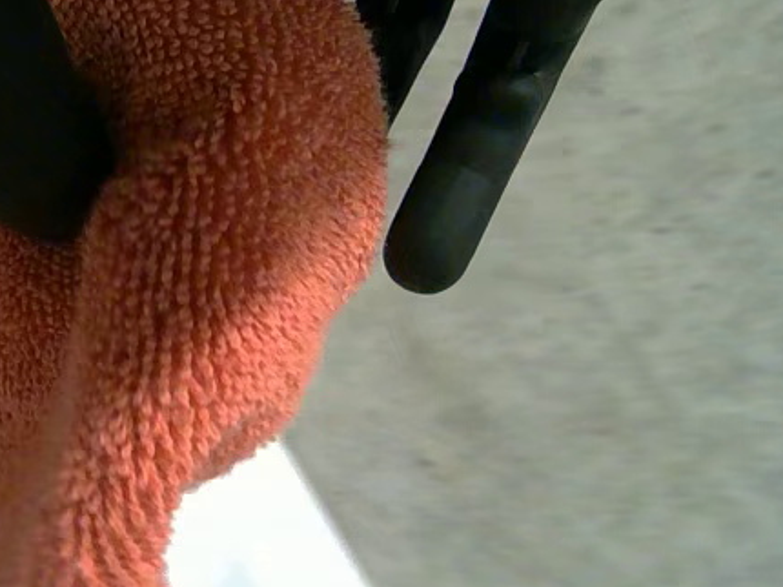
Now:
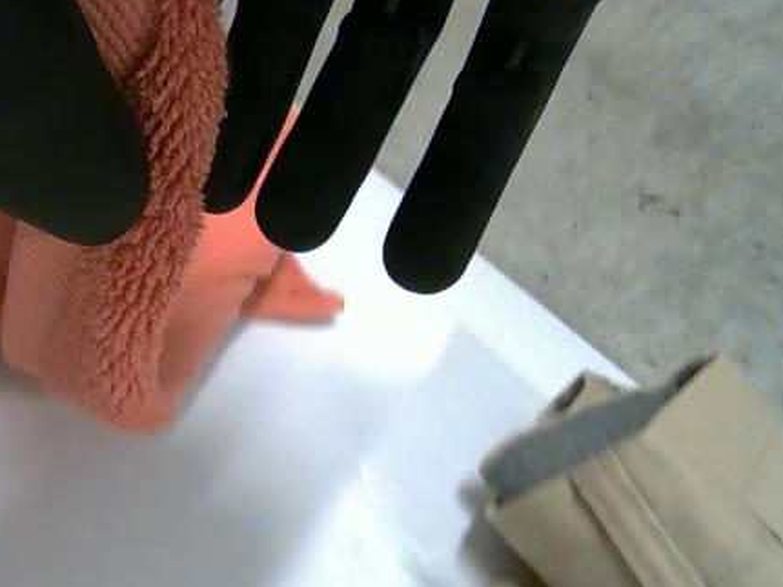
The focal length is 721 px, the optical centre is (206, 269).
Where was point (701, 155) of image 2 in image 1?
[469, 444]
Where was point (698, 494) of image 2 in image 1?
out of view
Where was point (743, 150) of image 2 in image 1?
[497, 452]
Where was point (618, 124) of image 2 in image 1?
[419, 398]
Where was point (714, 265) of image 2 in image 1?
[455, 529]
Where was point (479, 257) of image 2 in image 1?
[289, 460]
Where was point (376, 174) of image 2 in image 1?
hidden
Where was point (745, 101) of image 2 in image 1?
[508, 417]
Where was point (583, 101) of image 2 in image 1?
[400, 370]
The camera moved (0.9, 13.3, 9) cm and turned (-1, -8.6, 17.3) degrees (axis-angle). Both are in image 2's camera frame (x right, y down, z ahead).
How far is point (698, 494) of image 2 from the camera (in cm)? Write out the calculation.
In image 1: out of view, so can't triangulate
Estimated depth ~ 19.0 cm
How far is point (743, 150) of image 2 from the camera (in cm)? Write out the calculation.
In image 1: (497, 452)
Lens distortion: too large to triangulate
Estimated depth ~ 47.8 cm
